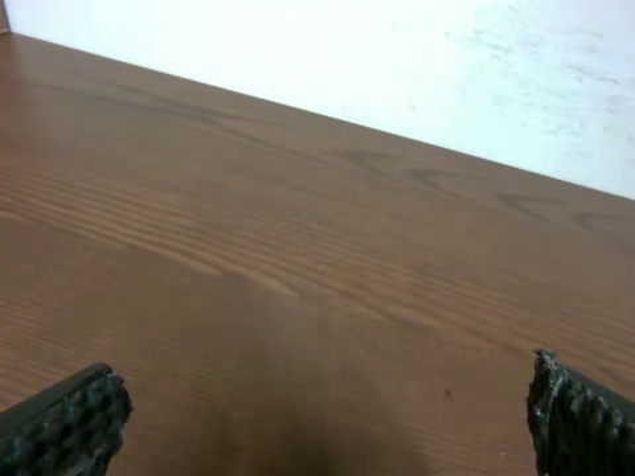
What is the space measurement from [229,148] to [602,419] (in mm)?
447

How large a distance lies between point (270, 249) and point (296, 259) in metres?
0.024

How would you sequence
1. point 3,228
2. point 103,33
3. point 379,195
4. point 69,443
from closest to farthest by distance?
point 69,443 < point 3,228 < point 379,195 < point 103,33

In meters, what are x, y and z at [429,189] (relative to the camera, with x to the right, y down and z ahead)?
(0.128, -0.055, 0.488)

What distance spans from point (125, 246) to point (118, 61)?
395 mm

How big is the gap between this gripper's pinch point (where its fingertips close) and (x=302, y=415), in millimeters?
169

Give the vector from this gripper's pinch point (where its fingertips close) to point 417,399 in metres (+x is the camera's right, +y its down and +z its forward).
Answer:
(0.062, 0.070, 0.176)

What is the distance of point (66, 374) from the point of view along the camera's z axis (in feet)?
0.799

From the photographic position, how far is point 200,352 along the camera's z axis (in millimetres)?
270

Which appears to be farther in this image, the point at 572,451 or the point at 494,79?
the point at 494,79

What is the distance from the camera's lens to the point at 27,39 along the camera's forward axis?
1.980ft

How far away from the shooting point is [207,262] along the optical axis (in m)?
0.333

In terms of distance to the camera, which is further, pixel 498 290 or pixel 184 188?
pixel 184 188

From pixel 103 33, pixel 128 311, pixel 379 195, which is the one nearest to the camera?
pixel 128 311

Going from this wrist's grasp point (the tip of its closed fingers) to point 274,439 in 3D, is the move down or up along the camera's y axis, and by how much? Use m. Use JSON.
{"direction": "down", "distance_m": 0.077}

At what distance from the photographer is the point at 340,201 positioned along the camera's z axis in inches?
17.07

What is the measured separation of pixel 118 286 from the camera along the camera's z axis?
29.9 centimetres

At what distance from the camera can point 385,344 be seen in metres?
0.302

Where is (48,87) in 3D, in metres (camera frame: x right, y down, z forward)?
(-0.314, -0.176, 0.507)

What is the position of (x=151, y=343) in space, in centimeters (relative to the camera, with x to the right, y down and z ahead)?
(-10.3, 6.5, 26.9)

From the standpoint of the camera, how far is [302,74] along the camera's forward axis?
0.569 metres

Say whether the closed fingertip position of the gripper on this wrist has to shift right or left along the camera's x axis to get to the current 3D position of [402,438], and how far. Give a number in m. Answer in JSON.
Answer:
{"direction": "right", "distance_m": 0.048}

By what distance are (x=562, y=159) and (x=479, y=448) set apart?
18.20 inches

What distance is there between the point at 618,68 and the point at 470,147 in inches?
7.48

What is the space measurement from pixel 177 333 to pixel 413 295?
0.181 m

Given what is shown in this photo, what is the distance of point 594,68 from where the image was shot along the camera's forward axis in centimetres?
50.2

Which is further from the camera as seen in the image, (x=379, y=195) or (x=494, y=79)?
(x=494, y=79)
